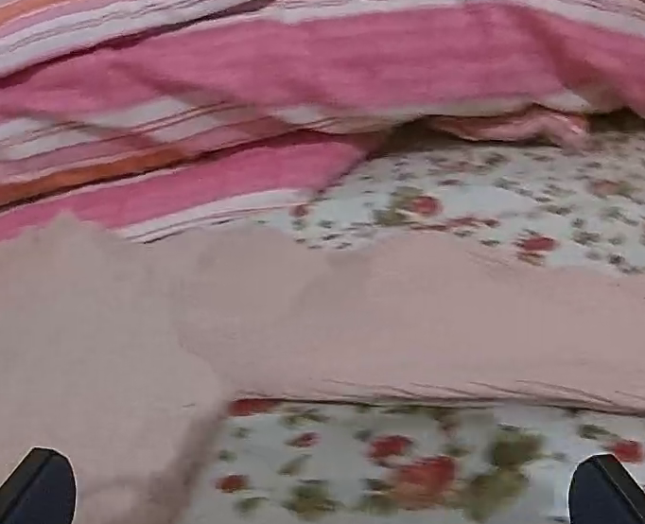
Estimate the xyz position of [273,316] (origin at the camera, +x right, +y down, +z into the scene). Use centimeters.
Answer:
(-2.3, 2.6, 27.4)

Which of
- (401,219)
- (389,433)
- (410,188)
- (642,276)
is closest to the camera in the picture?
(389,433)

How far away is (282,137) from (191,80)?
0.086 m

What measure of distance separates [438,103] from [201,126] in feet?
0.569

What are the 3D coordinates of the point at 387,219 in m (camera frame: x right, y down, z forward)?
(0.040, -0.026, 0.355)

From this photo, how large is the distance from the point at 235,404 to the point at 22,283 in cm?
21.4

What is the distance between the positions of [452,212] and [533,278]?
0.332ft

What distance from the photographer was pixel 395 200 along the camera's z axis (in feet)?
1.194

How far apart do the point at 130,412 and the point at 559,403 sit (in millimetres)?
162

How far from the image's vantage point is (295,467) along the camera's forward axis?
0.183m

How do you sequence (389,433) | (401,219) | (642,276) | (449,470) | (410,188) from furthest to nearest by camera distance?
1. (410,188)
2. (401,219)
3. (642,276)
4. (389,433)
5. (449,470)

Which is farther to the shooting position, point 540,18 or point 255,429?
point 540,18

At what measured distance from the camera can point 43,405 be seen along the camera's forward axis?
0.768ft

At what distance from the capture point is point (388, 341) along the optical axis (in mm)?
237

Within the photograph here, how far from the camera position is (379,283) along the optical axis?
0.885 feet

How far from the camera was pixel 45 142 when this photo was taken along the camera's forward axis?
1.420 feet

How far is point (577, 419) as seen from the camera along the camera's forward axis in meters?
0.175

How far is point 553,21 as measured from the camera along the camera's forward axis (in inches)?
14.32

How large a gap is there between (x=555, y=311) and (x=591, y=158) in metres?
0.206

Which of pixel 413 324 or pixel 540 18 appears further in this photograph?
pixel 540 18

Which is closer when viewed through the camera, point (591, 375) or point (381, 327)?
point (591, 375)

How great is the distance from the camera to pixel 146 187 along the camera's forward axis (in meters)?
0.438

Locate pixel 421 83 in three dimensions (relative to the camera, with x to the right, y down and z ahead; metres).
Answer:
(0.068, -0.124, 0.389)
